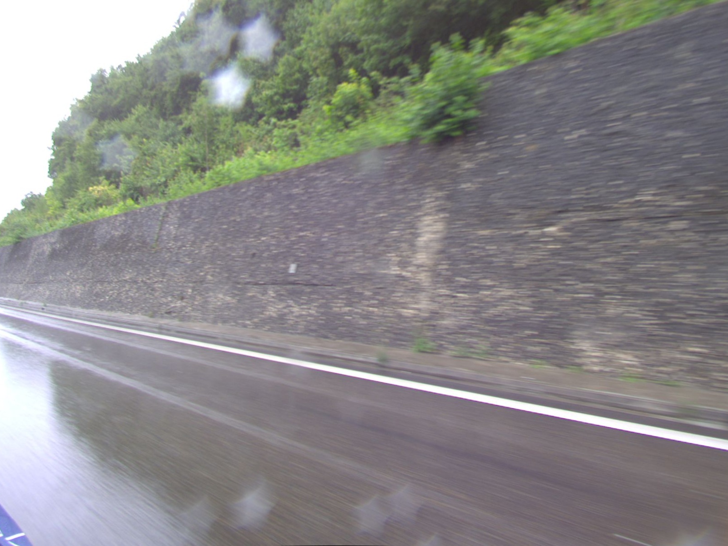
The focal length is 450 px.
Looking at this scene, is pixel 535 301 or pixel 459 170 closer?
pixel 535 301

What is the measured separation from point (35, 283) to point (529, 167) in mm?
28297

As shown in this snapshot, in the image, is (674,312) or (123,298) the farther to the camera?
(123,298)

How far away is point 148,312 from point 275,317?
659 centimetres

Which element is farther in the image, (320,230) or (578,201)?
(320,230)

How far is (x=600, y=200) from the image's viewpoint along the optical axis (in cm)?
678

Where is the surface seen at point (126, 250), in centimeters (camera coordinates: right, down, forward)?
(-954, -90, 1767)

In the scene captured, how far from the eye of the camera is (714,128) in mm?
6141

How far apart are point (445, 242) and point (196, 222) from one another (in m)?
9.33

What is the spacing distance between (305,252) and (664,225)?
689cm

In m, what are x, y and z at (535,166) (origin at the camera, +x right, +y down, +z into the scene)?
(2.80, -1.70, 7.62)

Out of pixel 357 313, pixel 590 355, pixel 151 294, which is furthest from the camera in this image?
pixel 151 294

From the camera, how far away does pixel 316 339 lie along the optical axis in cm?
952

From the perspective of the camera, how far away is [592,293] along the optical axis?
6.50 meters

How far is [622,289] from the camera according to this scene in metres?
6.24

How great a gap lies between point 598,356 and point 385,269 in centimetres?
395

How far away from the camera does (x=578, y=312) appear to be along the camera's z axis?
21.8 ft

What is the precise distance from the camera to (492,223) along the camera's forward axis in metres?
7.81

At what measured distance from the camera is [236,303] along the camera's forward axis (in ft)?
38.7

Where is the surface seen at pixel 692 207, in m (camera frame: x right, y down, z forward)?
(4.19, -0.82, 6.05)

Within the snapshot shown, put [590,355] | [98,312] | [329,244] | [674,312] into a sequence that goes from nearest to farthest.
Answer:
1. [674,312]
2. [590,355]
3. [329,244]
4. [98,312]

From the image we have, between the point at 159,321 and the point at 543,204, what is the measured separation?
11720mm

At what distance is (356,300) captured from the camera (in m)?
9.16
